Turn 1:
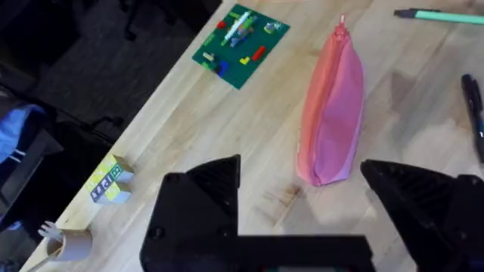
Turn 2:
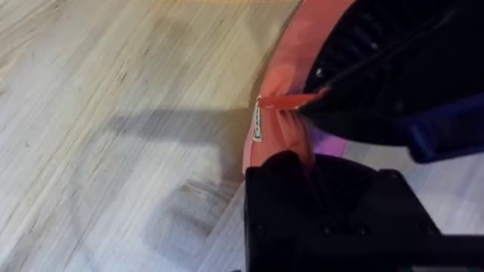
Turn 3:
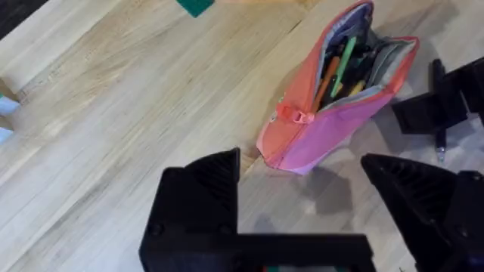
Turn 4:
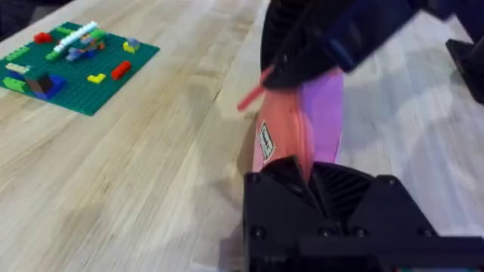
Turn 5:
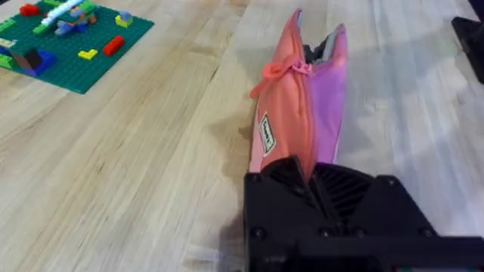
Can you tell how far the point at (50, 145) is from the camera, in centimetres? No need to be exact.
Approx. 26 centimetres.
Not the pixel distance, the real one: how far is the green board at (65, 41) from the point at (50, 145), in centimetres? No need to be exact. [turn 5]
Approx. 16 centimetres.
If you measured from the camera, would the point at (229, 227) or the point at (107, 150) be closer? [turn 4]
The point at (229, 227).
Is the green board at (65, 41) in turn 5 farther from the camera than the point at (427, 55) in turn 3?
No.
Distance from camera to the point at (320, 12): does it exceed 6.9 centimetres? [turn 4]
Yes.
